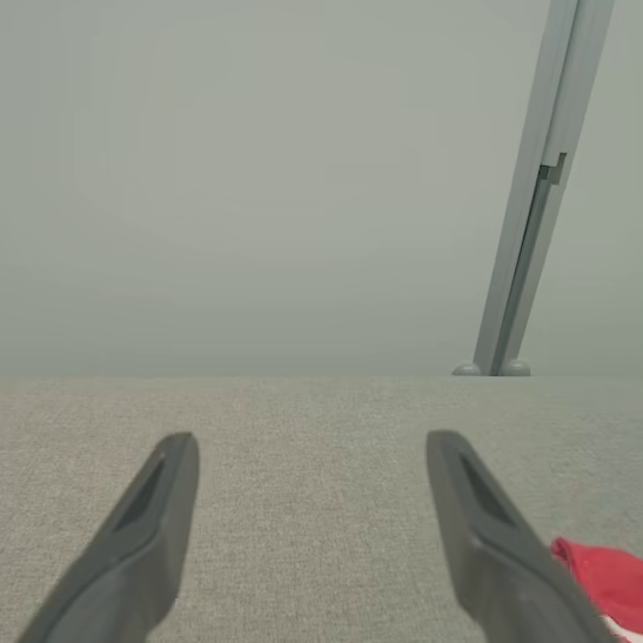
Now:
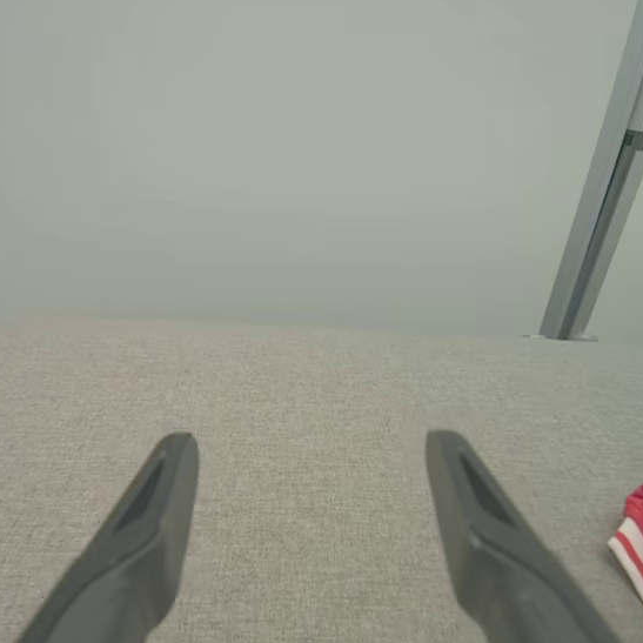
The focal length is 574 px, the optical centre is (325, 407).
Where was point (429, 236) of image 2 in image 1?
[357, 276]
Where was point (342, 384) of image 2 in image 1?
[258, 442]
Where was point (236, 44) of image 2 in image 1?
[150, 93]
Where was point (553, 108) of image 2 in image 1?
[468, 148]
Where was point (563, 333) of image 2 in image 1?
[495, 367]
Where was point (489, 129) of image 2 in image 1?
[408, 170]
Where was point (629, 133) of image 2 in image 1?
[543, 167]
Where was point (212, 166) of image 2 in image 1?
[132, 214]
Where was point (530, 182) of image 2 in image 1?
[452, 220]
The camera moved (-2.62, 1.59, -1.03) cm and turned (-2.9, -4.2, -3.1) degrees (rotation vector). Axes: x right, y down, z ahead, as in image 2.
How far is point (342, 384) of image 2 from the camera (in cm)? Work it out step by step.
Match in image 1: (258, 442)
Lens distortion: small
Corrected for the turn = (258, 442) rotated by (2.9, 4.2, 3.1) degrees = (299, 410)
Disparity in x = 299 − 342 = -43 px
Pixels from centre = 299 − 325 = -26 px
Depth = (focal length × move right − pixels from centre × move ahead) ÷ disparity = (574 × (-2.62) − (-26) × (-1.03)) ÷ (-43) = (-1503.88 − 26.78) ÷ (-43) = -1530.66 ÷ (-43) = 35.6 cm
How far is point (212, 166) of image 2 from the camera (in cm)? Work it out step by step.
Match in image 1: (132, 214)
Lens distortion: small
Corrected for the turn = (132, 214) rotated by (2.9, 4.2, 3.1) degrees = (186, 176)
Disparity in x = 186 − 212 = -26 px
Pixels from centre = 186 − 325 = -139 px
Depth = (focal length × move right − pixels from centre × move ahead) ÷ disparity = (574 × (-2.62) − (-139) × (-1.03)) ÷ (-26) = (-1503.88 − 143.17) ÷ (-26) = -1647.05 ÷ (-26) = 63.3 cm
